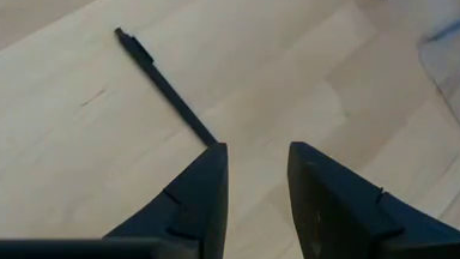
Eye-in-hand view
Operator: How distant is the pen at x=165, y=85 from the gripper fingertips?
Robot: 24 centimetres
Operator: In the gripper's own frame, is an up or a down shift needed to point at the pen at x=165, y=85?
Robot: down
